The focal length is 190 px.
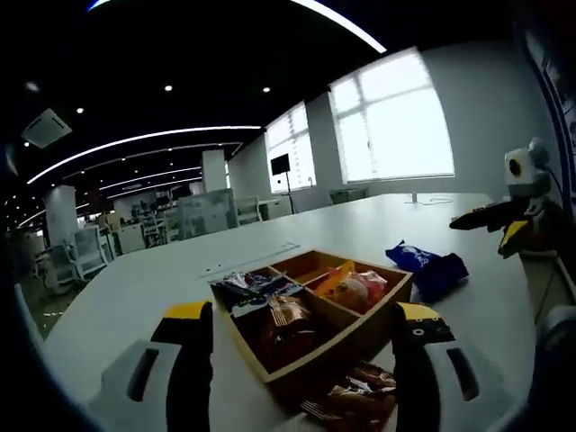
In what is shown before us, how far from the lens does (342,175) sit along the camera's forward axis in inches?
115.25

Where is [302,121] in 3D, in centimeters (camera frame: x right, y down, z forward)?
(6.8, -192.8, 343.3)

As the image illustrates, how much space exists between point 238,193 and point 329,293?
6.432 metres

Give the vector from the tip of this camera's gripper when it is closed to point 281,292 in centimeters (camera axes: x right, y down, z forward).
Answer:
(-1.9, 4.0, 9.1)

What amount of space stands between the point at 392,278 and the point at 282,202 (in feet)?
11.336

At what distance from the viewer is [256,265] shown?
439mm

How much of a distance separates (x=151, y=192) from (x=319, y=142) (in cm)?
539.4

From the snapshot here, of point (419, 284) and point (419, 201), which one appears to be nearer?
point (419, 284)

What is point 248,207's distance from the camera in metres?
3.214

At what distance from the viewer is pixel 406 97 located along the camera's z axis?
1.794 meters

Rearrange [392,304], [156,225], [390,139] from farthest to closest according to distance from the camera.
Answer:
[156,225] > [390,139] > [392,304]

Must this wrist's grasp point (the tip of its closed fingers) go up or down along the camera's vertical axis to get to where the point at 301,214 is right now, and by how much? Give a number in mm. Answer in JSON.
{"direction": "up", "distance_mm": 67}

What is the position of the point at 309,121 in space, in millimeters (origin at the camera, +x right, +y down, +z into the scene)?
(183, -1817, 3232)

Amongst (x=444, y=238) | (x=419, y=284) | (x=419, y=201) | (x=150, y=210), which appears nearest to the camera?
(x=419, y=284)

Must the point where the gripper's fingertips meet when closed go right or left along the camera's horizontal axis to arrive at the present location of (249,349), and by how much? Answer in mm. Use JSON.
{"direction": "left", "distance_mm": 38}

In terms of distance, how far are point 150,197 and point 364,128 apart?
6.212 m

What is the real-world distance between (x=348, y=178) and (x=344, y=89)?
153.0 cm

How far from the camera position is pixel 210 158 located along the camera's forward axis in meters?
5.039

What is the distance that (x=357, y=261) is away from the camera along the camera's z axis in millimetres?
272

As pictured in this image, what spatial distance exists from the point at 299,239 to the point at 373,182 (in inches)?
88.97

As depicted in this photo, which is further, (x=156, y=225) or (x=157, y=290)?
(x=156, y=225)

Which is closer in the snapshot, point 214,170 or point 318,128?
point 318,128

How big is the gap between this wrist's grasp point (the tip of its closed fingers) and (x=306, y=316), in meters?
0.056

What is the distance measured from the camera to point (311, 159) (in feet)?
11.418

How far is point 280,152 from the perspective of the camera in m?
4.226

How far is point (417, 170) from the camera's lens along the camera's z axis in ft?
6.542

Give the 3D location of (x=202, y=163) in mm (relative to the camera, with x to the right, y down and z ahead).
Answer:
(-2950, -1638, 5009)
